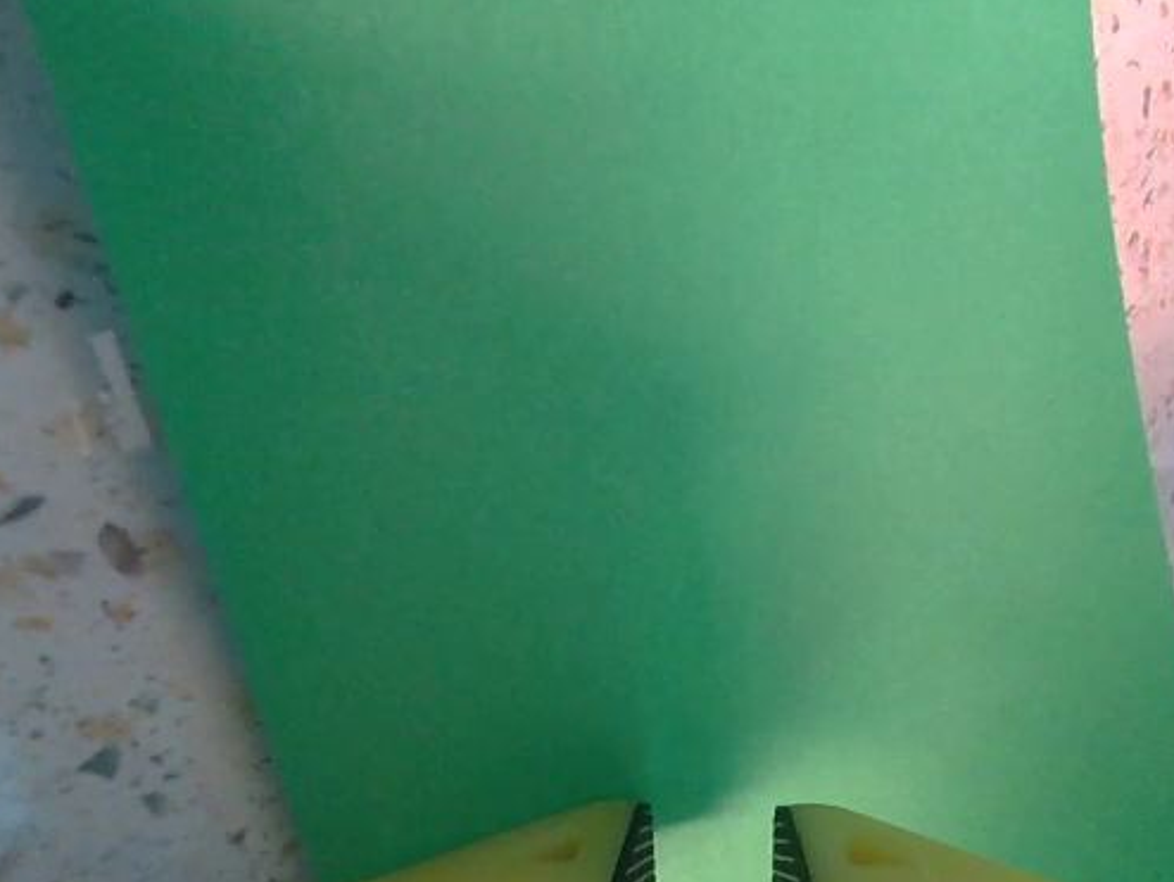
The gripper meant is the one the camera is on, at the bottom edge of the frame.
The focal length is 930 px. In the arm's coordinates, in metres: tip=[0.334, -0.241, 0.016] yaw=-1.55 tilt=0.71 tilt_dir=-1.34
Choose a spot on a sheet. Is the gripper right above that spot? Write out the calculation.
Sheet: pixel (654, 417)
Going straight down, the gripper lands at: (687, 826)
Offset right in the picture ≈ -0.002 m
Offset up in the picture ≈ 0.044 m
Picture right, in the arm's axes = (cos(yaw), sin(yaw)) = (cos(-1.55), sin(-1.55)) = (0.021, -1.000)
Picture up, in the arm's axes = (-sin(yaw), cos(yaw)) = (1.000, 0.021)
Move = offset right × picture right + offset up × picture up = -0.002 × (0.021, -1.000) + 0.044 × (1.000, 0.021) = (0.044, 0.003) m
New position = tip + move = (0.334, -0.241) + (0.044, 0.003) = (0.378, -0.238) m
Length of the move = √(0.044² + 0.003²) = 0.044 m
Lined up (within 0.02 m)? 0.044 ≥ 0.02, so no
